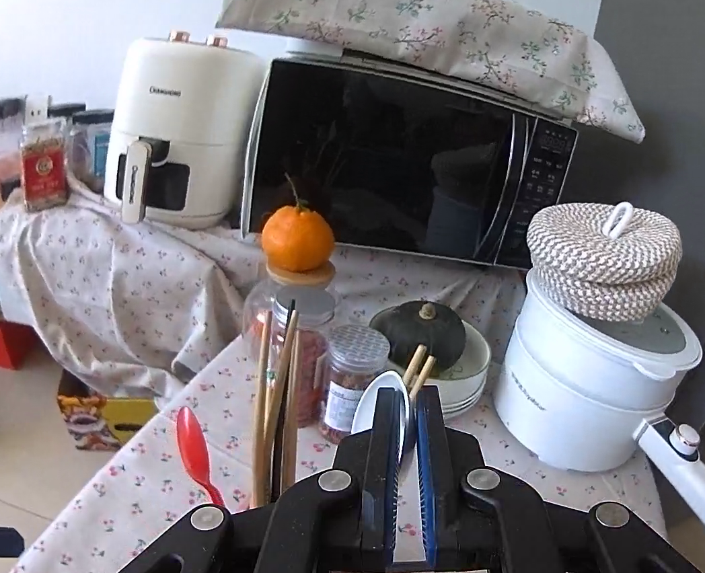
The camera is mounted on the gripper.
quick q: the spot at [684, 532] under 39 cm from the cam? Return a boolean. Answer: false
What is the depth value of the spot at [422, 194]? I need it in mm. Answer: 574
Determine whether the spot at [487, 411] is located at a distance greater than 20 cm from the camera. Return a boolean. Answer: true
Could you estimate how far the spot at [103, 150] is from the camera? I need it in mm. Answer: 627
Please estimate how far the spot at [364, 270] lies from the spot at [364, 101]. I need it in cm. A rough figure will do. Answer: 26
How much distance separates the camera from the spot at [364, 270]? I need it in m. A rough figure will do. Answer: 0.65
